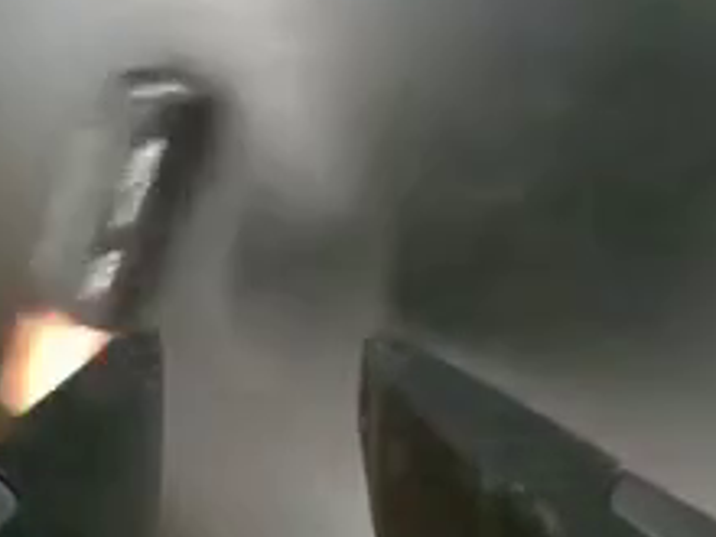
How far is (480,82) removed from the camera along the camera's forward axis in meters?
0.122

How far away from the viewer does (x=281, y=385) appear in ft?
0.430

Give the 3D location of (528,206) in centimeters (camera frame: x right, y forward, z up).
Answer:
(1.9, 12.4, 0.7)

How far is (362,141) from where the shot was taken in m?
0.125

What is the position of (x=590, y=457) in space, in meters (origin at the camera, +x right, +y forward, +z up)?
(0.016, 0.081, -0.013)

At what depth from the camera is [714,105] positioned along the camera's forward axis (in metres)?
0.119

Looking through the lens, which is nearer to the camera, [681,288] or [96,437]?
[96,437]

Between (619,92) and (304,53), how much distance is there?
1.38 inches

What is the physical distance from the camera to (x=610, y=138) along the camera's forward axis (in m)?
0.121

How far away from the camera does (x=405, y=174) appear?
0.411 ft

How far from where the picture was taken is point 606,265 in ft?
0.407

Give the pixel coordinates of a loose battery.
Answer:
(135,196)

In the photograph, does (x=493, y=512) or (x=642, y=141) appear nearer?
(x=493, y=512)

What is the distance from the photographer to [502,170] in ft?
0.405

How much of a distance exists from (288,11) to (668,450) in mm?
66

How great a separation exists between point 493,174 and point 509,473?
0.053 m
